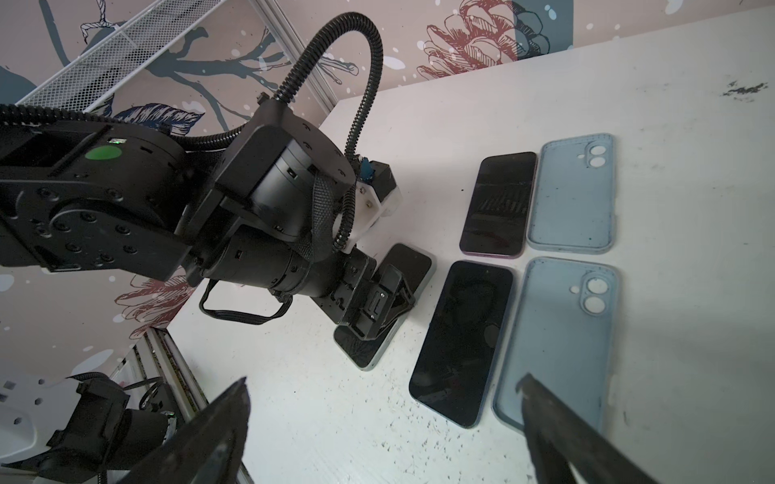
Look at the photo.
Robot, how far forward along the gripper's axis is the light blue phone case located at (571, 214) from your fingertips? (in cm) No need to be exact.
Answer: Approximately 21 cm.
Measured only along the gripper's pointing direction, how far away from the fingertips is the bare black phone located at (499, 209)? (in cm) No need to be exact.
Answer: Around 25 cm to go.
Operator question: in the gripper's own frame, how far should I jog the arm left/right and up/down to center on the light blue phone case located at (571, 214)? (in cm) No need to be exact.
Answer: Shift 20 cm right and 2 cm down.
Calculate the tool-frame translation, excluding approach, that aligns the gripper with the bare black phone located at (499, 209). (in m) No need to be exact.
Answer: Go 0.14 m right and 0.03 m down.
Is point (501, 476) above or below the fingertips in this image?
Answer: In the image, point (501, 476) is below the fingertips.
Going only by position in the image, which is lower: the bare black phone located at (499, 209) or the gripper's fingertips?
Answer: The gripper's fingertips are lower in the image.
